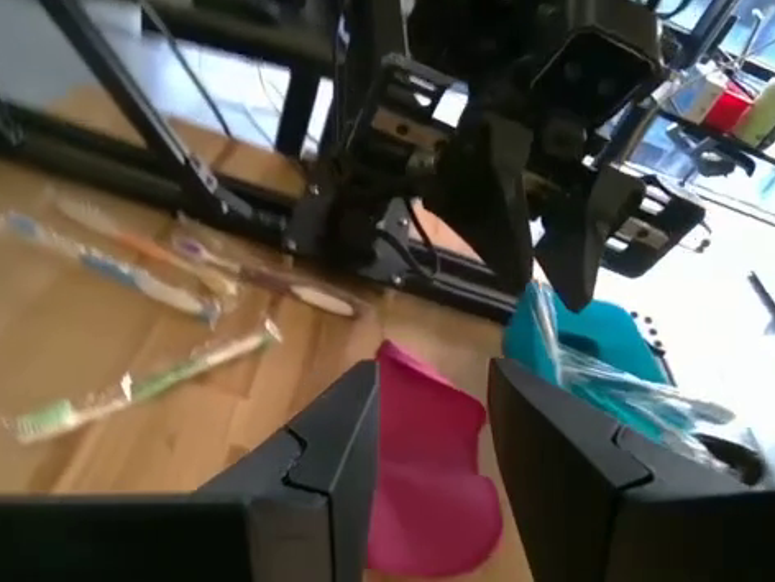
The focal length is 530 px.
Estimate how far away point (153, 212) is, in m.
0.504
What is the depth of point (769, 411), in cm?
210.9
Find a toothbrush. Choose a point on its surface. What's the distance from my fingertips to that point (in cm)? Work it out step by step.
Where the fingertips would meet: at (443, 376), depth ~ 10.9 cm
Toothbrush: at (82, 212), depth ~ 46.9 cm
Forward = object depth - fingertip depth = 46.9 - 10.9 = 36.0 cm
Right of the fingertips ~ -28.4 cm
Down from the fingertips ~ -8.2 cm
Distance = sqrt(forward**2 + right**2 + down**2) = sqrt(36.0**2 + (-28.4)**2 + (-8.2)**2) = 46.6 cm
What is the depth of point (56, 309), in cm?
39.3
